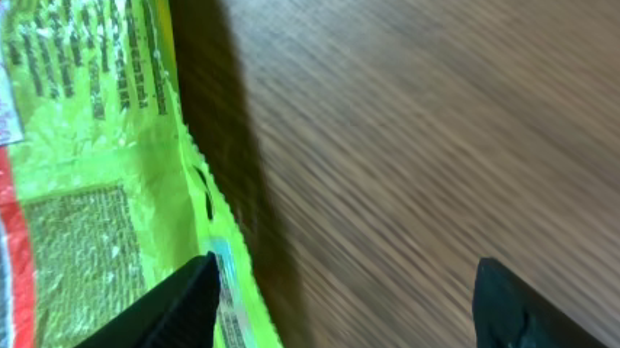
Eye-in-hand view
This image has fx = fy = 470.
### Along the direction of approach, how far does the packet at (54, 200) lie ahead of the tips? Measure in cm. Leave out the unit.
4.7

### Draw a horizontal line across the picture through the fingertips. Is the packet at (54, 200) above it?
yes

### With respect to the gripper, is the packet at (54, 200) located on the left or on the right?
left

